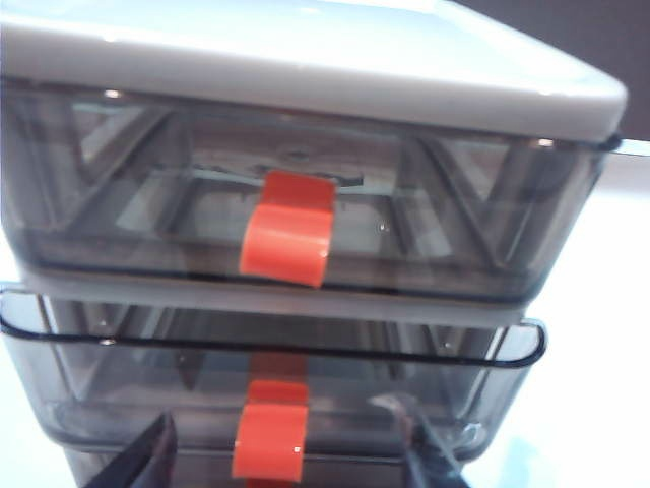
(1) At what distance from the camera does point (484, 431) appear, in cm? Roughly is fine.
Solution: 14 cm
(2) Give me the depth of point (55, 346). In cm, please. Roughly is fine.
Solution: 11 cm
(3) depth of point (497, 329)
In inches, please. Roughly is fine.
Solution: 5 in
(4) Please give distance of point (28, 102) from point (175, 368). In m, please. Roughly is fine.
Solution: 0.07 m
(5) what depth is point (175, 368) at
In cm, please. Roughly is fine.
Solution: 12 cm
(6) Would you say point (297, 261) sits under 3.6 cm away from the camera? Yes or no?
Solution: No
